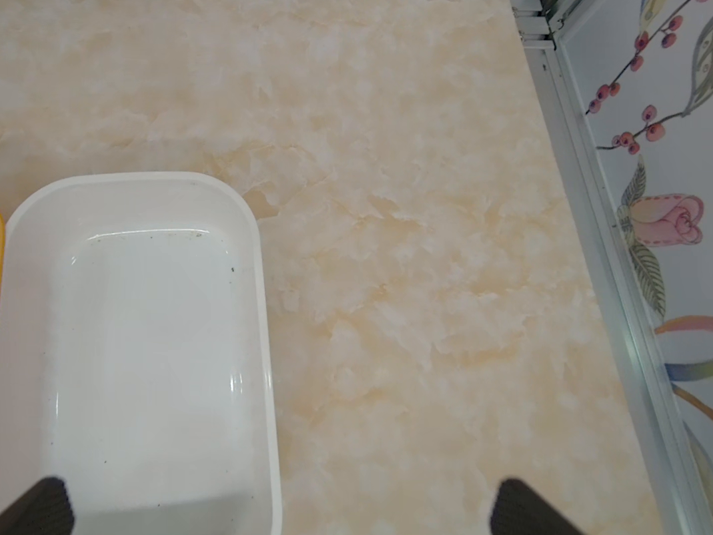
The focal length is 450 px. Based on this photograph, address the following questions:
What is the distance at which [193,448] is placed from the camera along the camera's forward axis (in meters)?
0.300

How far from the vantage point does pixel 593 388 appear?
1.309 feet

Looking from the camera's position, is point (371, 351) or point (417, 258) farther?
point (417, 258)

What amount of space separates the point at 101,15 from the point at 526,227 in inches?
16.77

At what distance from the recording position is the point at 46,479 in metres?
0.082

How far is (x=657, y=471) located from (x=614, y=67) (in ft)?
1.182

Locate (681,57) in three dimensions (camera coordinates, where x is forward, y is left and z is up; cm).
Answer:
(44.7, -28.1, 17.4)

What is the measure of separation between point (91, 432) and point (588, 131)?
0.565 m

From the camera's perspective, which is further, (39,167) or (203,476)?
(39,167)

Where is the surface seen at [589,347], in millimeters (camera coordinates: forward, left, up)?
(409, -187, -61)

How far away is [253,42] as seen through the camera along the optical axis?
409mm

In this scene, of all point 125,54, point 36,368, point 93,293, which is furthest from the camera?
point 125,54

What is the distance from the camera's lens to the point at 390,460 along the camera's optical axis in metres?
0.339

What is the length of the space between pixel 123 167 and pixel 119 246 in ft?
0.221

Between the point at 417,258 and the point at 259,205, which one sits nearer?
the point at 259,205

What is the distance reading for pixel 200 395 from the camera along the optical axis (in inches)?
12.23

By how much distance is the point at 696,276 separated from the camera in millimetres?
448

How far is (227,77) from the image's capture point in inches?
15.41

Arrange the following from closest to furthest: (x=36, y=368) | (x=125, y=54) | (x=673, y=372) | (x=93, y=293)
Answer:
(x=36, y=368)
(x=93, y=293)
(x=125, y=54)
(x=673, y=372)

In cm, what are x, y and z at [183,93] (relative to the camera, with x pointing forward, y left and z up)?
(37.5, 15.6, 14.5)

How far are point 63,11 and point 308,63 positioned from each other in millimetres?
230

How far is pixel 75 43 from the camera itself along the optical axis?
36.0 cm

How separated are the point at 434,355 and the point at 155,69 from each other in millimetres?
332
